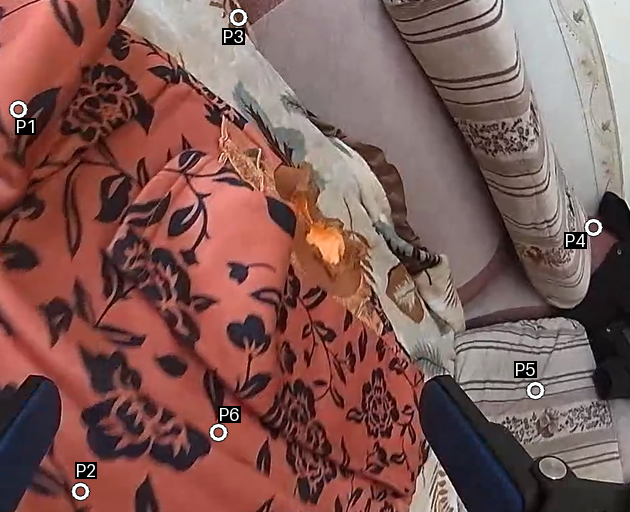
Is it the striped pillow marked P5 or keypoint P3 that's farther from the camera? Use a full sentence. Of the striped pillow marked P5 and keypoint P3, the more distant from the viewpoint is the striped pillow marked P5.
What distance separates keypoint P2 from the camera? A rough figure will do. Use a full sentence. From the lens, keypoint P2 is about 5in away.
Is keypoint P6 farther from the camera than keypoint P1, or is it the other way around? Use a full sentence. In this photo, of keypoint P6 and keypoint P1, the more distant one is keypoint P6.
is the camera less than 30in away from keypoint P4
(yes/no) no
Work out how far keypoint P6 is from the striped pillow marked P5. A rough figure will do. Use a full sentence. Between keypoint P6 and the striped pillow marked P5, the distance is 29in.
